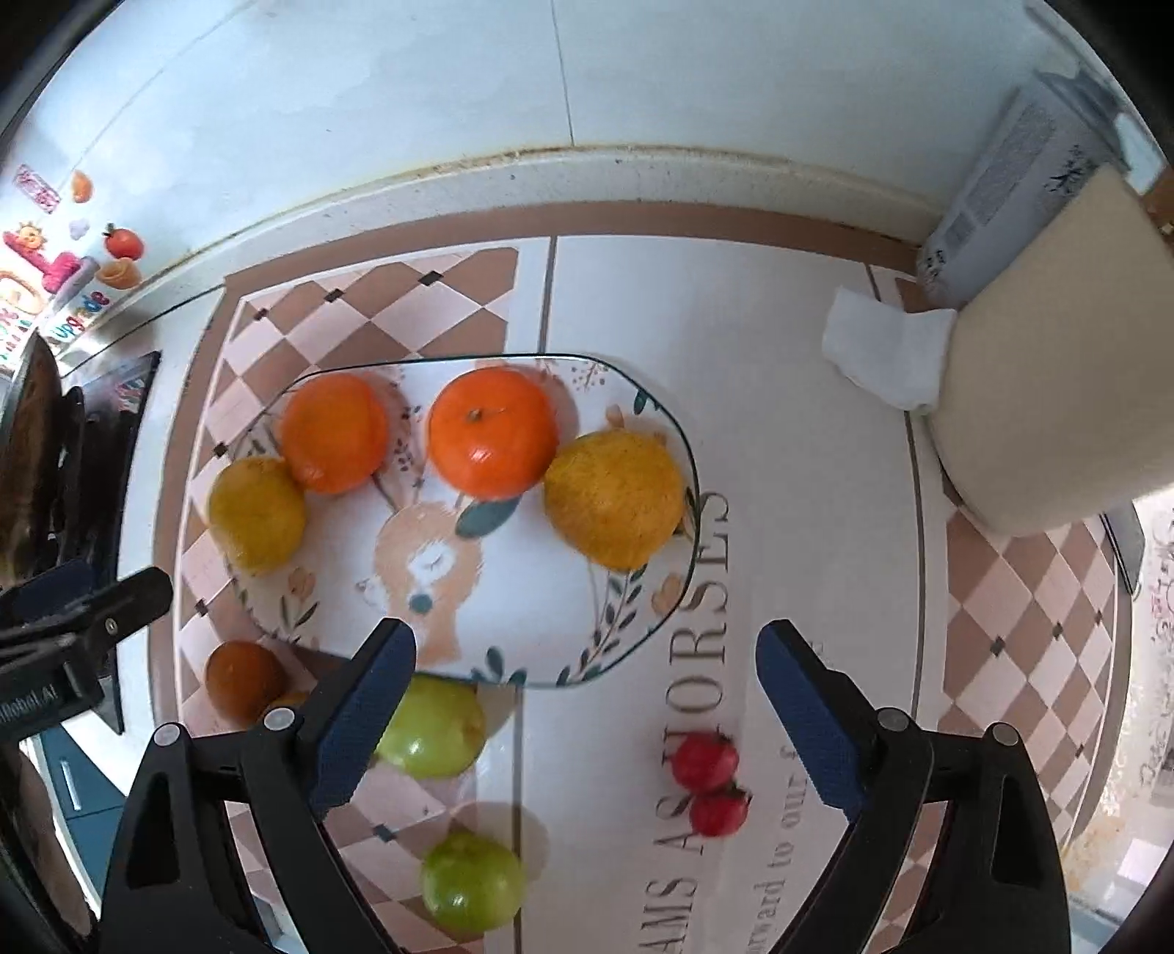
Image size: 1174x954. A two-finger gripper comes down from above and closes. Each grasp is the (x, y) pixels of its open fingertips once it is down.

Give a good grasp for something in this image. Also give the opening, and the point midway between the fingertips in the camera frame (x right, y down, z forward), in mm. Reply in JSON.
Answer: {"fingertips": [[659, 796], [756, 762]], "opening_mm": 52, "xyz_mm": [63, 142, 190]}

